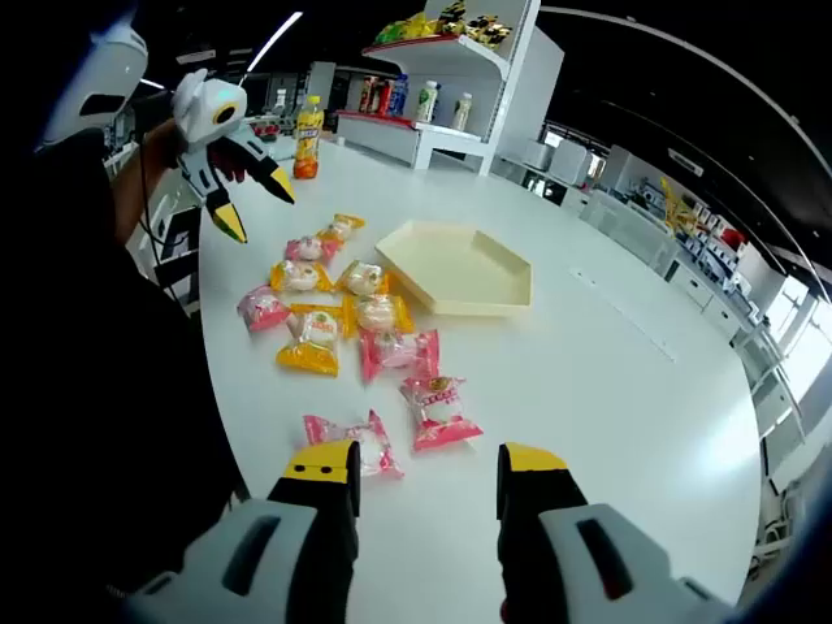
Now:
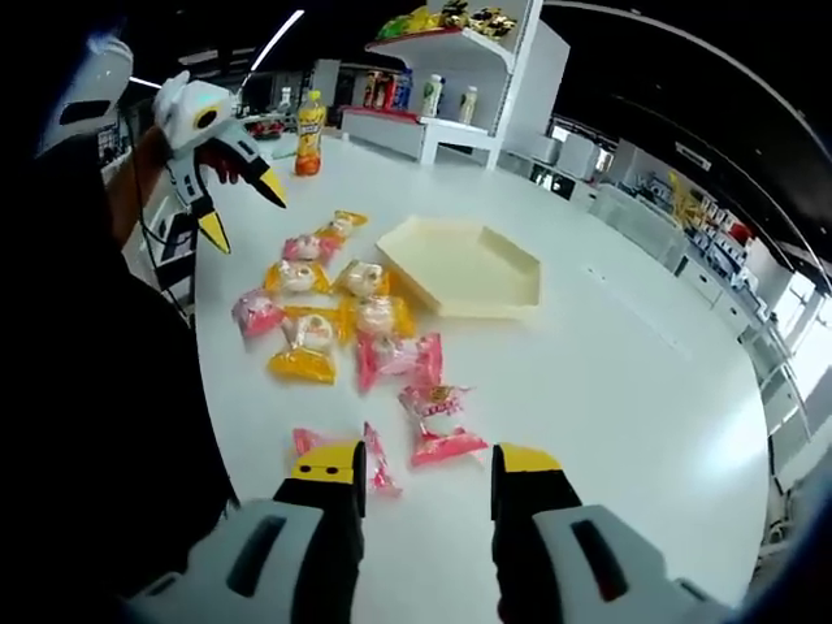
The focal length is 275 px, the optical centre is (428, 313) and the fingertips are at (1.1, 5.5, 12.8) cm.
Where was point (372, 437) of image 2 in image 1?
[377, 423]
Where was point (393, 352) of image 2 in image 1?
[393, 346]
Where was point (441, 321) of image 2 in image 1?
[436, 319]
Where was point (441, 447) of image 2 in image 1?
[440, 433]
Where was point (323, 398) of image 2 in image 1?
[328, 388]
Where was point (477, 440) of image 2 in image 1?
[473, 427]
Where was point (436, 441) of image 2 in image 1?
[435, 427]
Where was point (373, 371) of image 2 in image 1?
[375, 363]
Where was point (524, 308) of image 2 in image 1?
[515, 308]
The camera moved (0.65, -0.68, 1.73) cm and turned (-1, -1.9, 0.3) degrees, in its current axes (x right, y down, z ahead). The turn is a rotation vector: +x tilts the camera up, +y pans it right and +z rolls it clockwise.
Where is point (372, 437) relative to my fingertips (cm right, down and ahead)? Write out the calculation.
Same point in image 1: (377, 423)
Lens distortion: too large to triangulate
Depth: about 15.1 cm
Right of the camera: about -3.4 cm
Down from the camera: about 7.5 cm
Offset = (right, down, depth) - fingertips = (-3.4, 7.5, 15.1) - (1.1, 5.5, 12.8) = (-4.5, 2.0, 2.3) cm
Between the fingers? no
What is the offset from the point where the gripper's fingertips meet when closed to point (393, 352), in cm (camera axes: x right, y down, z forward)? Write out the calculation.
Same point in image 1: (393, 346)
Lens distortion: small
With the camera's turn undone = (393, 346) rotated by (1, 1.9, -0.3) degrees = (402, 341)
Disparity in y = 341 - 352 = -11 px
Pixels from centre = 341 - 313 = 28 px
Depth = (focal length * move down - pixels from centre * move ahead) / disparity = (275 * (-0.68) - 28 * 1.73) / (-11) = (-187 - 48.44) / (-11) = -235.44 / (-11) = 21.4 cm
Right of the camera = (x - centre x) * depth / focal length = (393 - 428) * 21.4 / 275 = -2.7 cm
Down from the camera = (y - centre y) * depth / focal length = (352 - 313) * 21.4 / 275 = 3.0 cm
Offset = (right, down, depth) - fingertips = (-2.7, 3.0, 21.4) - (1.1, 5.5, 12.8) = (-3.8, -2.5, 8.6) cm
Between the fingers? no
